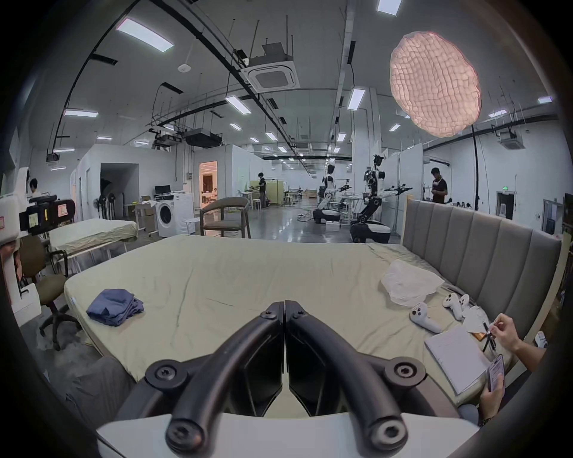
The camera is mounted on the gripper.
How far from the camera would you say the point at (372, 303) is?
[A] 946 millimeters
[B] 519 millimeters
B
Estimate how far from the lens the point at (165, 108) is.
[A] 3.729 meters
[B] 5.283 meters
B
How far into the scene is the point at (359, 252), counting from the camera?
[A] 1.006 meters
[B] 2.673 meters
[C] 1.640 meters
A
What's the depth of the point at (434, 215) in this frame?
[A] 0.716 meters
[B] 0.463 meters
A
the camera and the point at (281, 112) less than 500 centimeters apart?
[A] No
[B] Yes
A
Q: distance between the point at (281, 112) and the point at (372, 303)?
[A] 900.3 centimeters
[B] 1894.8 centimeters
A
